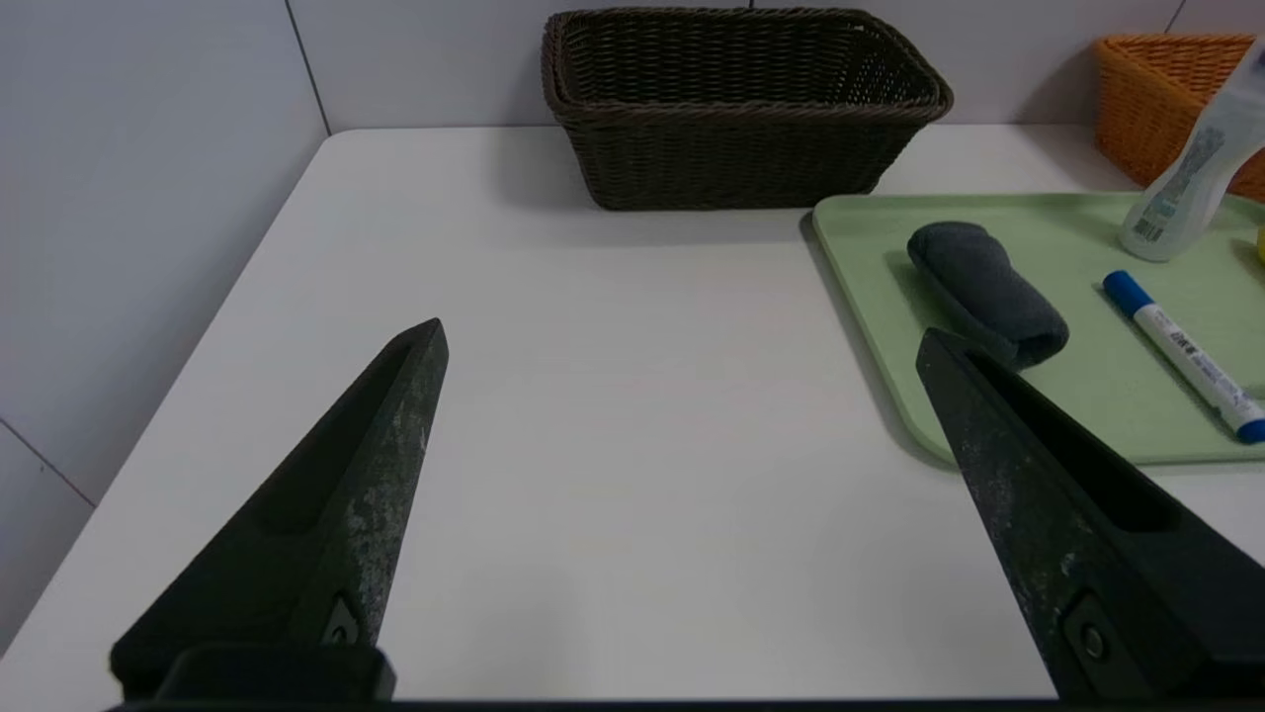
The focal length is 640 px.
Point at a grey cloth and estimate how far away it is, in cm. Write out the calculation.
Position in the image: (1008, 319)
Endpoints: (954, 319), (1013, 269)
Size in pixels = √((1013 − 954)² + (319 − 269)²) = 77 px
Actual size ≈ 4.4 cm
Depth = focal length × actual size ÷ size in pixels = 640 × 4.4 ÷ 77 = 36.6 cm
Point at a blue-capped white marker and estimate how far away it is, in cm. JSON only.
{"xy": [1219, 389], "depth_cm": 36.1}
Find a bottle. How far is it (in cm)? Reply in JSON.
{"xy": [1170, 216], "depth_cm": 44.8}
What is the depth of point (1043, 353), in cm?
36.3
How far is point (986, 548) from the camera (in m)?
0.30
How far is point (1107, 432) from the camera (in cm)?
35.0
